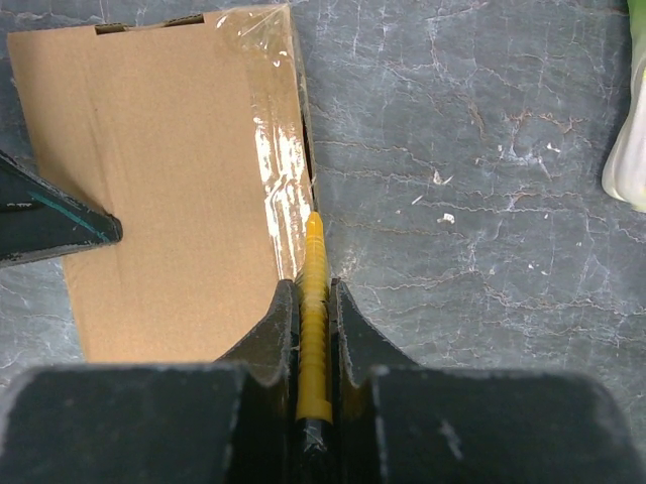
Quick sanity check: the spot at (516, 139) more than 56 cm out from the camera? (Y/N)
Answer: N
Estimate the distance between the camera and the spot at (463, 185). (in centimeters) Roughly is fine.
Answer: about 24 cm
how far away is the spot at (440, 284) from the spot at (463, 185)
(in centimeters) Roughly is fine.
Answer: about 6 cm
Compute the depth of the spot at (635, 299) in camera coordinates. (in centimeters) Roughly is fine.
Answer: about 26 cm
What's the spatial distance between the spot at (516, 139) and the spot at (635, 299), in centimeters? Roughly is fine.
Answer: about 14 cm
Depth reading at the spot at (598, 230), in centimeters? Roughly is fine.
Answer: about 25 cm
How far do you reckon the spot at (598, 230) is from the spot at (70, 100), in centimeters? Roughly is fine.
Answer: about 31 cm
